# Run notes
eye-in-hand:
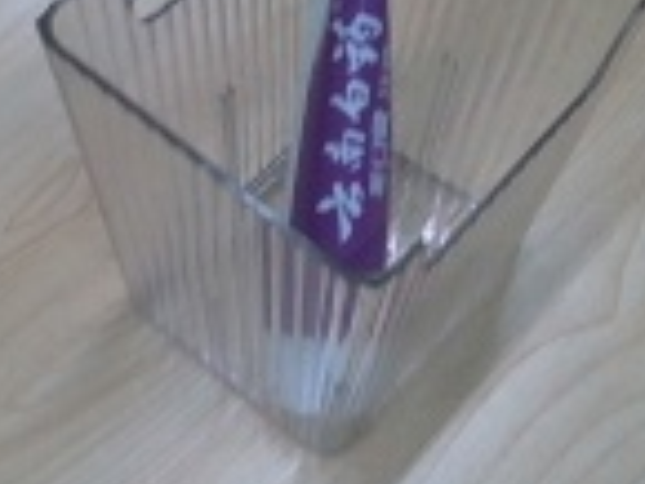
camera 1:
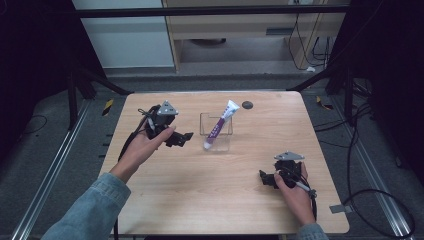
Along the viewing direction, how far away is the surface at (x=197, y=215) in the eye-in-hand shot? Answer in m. 0.208 meters.
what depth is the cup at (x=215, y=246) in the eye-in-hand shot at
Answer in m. 0.214 meters.
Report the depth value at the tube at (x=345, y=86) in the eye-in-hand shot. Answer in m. 0.227 meters.
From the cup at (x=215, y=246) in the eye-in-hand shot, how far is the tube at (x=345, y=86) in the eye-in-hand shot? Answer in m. 0.048 meters.
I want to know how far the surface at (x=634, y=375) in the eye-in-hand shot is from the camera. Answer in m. 0.289 meters.
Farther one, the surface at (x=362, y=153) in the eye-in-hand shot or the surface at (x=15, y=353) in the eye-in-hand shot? The surface at (x=15, y=353) in the eye-in-hand shot.
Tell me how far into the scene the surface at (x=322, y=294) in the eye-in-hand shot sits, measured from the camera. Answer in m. 0.199 meters.
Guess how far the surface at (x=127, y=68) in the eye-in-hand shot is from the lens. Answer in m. 0.224 meters.
